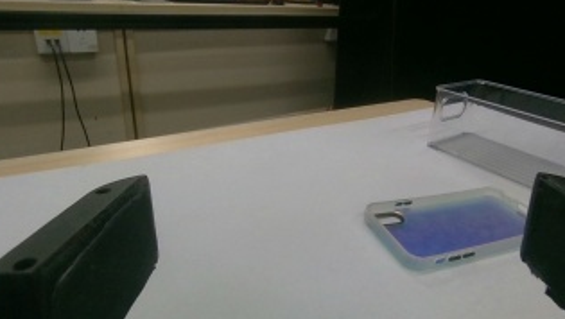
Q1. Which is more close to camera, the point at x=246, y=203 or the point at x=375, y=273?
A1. the point at x=375, y=273

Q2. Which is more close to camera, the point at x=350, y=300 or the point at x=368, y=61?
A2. the point at x=350, y=300

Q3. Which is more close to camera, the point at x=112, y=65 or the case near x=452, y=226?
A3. the case near x=452, y=226

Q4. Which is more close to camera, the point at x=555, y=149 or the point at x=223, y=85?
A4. the point at x=555, y=149

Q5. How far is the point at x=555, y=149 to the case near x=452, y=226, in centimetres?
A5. 13.8 centimeters

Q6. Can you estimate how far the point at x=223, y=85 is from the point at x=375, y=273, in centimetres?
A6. 147.8 centimeters

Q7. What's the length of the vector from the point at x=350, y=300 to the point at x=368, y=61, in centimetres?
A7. 136.1 centimeters

